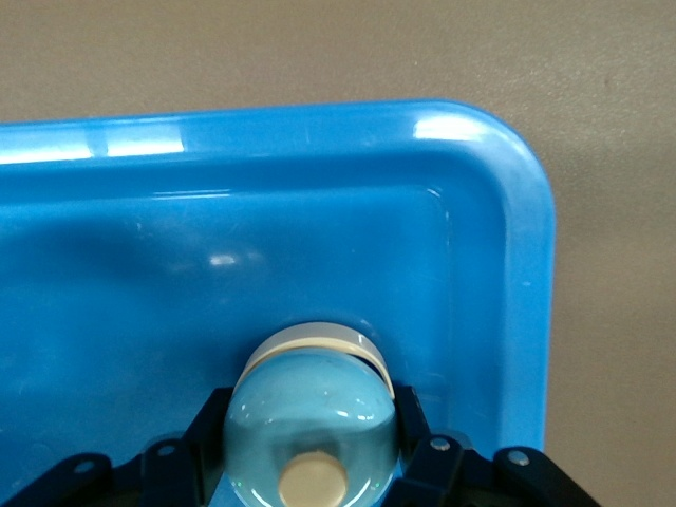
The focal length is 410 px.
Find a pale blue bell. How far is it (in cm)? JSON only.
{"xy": [313, 407], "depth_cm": 11.7}
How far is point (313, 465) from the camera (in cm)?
11.1
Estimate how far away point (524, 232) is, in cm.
11.7
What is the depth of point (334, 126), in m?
0.111
